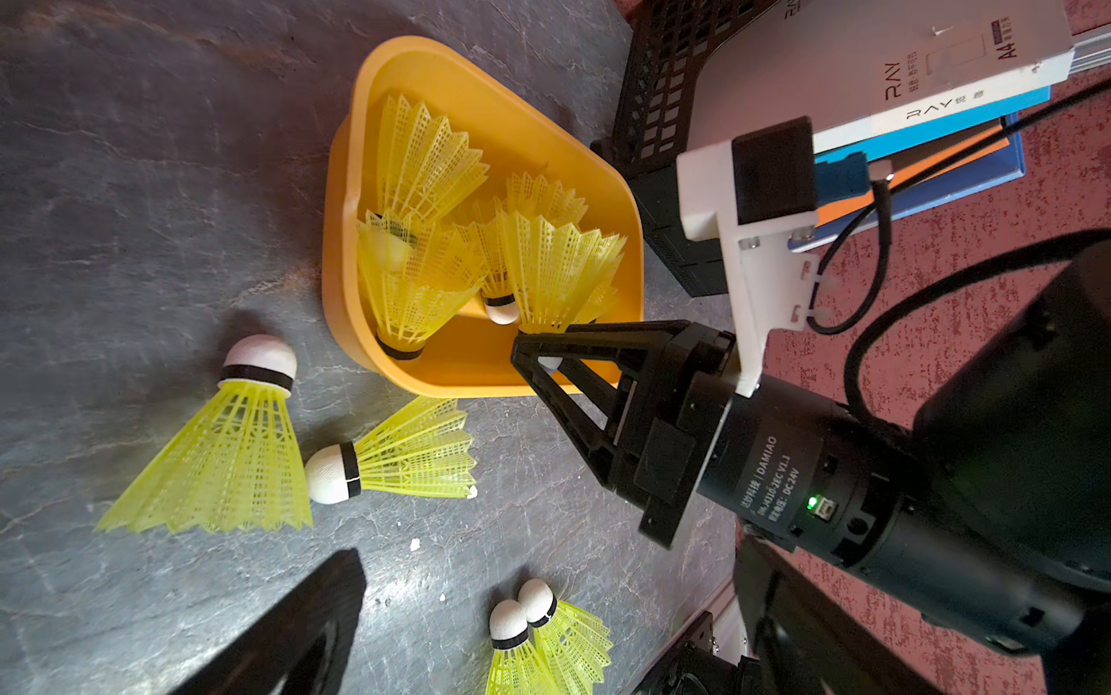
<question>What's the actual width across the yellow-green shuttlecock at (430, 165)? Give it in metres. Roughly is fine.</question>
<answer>Around 0.06 m across.</answer>
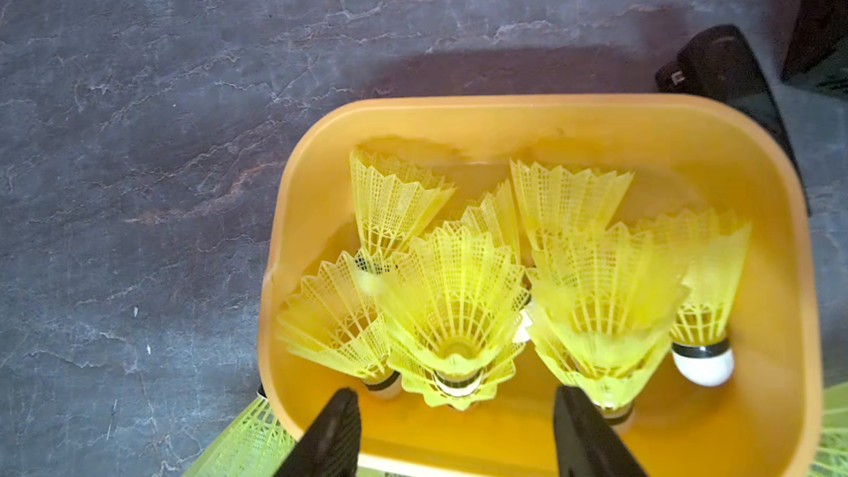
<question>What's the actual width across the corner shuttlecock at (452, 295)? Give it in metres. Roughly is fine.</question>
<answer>Around 0.06 m across.</answer>
